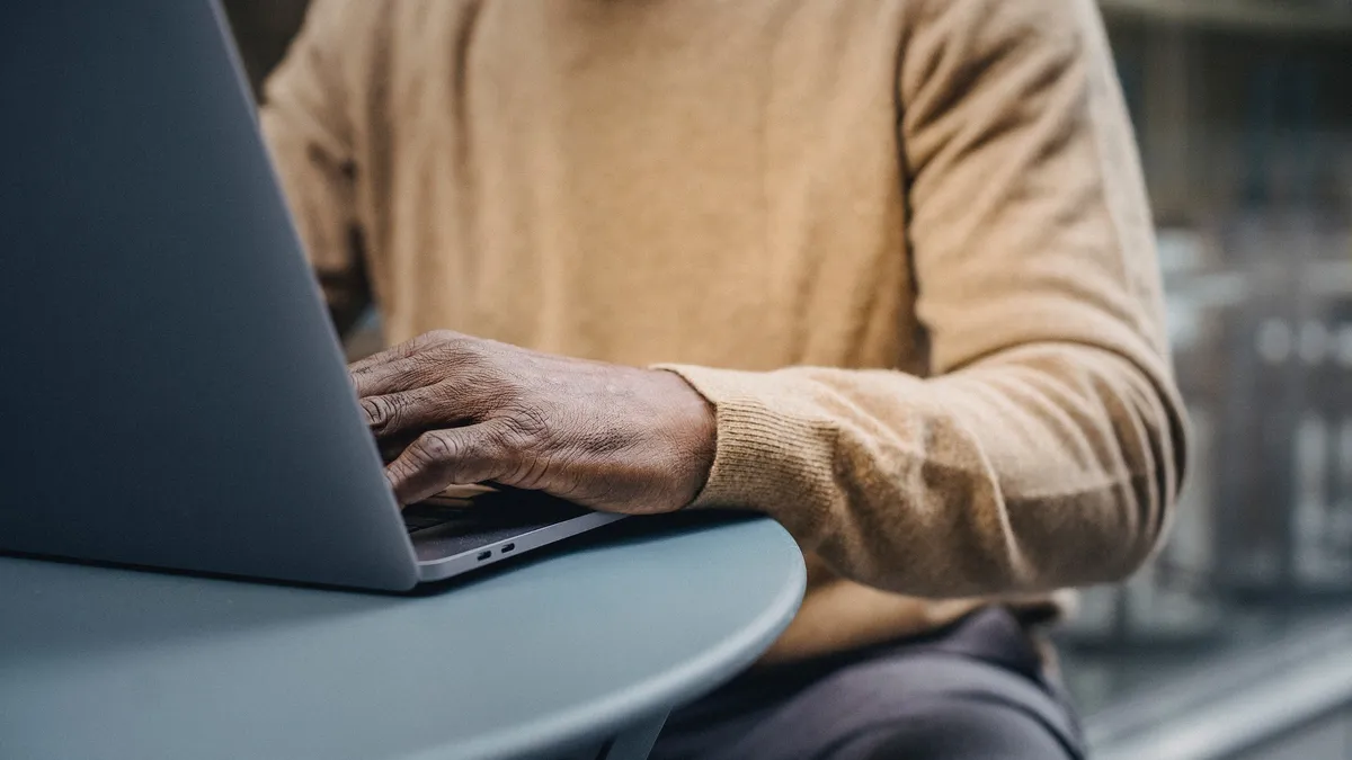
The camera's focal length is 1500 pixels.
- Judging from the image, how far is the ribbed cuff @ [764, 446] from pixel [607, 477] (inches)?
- 3.4 inches
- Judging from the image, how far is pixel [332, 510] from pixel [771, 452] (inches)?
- 9.0 inches
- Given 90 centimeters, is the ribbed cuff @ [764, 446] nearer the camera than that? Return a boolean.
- True
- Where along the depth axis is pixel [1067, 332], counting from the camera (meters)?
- 0.898 meters
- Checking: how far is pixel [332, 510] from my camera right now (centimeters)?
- 57.8 centimeters
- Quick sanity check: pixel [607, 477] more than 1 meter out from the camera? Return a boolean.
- False
